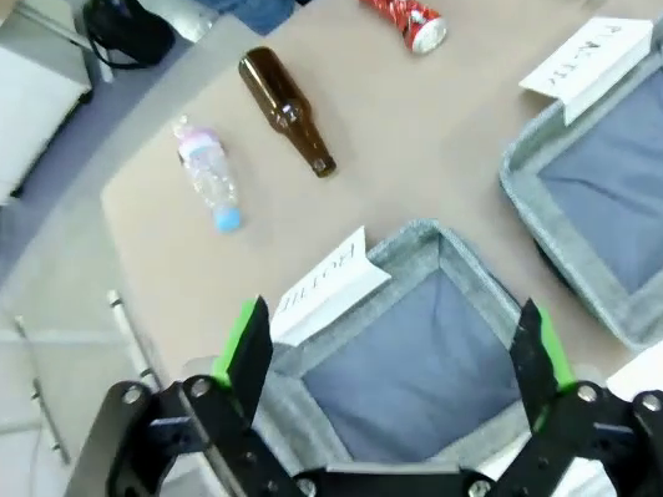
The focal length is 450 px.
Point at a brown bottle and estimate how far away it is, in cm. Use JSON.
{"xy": [268, 80], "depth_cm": 49.6}
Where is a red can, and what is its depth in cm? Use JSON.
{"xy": [421, 24], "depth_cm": 48.9}
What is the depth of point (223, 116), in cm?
55.6
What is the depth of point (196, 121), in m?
0.566
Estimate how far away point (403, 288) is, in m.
0.446
